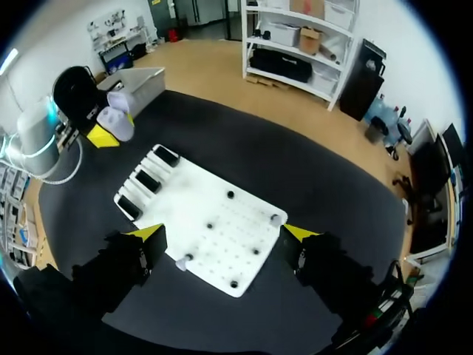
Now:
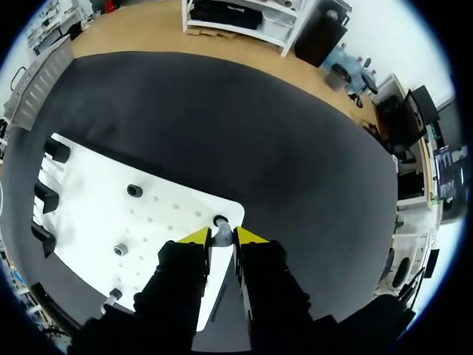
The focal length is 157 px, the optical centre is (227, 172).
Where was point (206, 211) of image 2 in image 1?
[267, 212]
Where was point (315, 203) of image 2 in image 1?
[328, 221]
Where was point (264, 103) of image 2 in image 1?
[304, 160]
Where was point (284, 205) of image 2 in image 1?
[309, 219]
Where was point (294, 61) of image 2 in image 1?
[339, 116]
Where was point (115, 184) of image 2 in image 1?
[215, 189]
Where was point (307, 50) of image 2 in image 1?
[350, 104]
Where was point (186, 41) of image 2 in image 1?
[246, 90]
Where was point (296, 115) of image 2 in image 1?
[323, 168]
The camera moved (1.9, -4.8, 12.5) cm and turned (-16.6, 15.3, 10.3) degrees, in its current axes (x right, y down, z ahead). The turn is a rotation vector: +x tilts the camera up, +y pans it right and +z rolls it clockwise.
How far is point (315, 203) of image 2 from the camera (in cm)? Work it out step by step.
Same point in image 1: (328, 221)
Lens distortion: too large to triangulate
Depth by eye ≈ 15.7 cm
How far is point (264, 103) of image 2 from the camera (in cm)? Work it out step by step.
Same point in image 1: (304, 160)
Lens distortion: too large to triangulate
Depth by eye ≈ 17.4 cm
